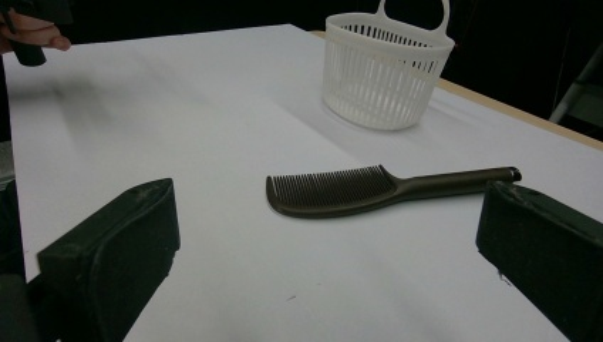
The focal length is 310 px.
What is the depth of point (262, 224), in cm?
22.6
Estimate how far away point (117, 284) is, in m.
0.06
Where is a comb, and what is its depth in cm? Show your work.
Position in the image: (370, 188)
Edge pixels: (268, 200), (521, 174)
Apparent size = sqrt((521 - 268)**2 + (200 - 174)**2) = 254 px
Real size ~ 21.7 cm
Distance from the camera = focal length * real size / apparent size = 310 * 21.7 / 254 = 26.5 cm
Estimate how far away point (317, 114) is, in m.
0.37
